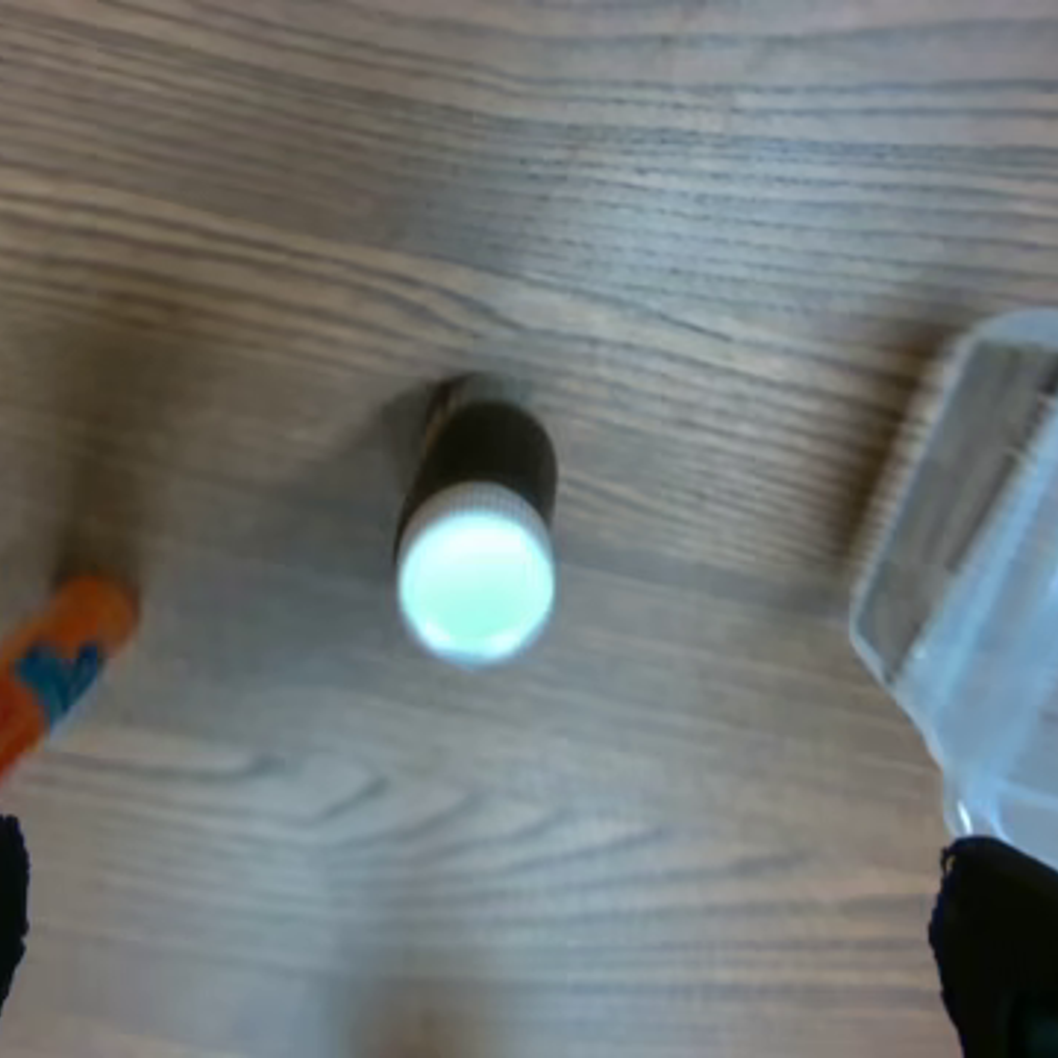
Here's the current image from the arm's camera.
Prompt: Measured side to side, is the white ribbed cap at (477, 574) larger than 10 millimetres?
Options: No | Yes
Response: Yes

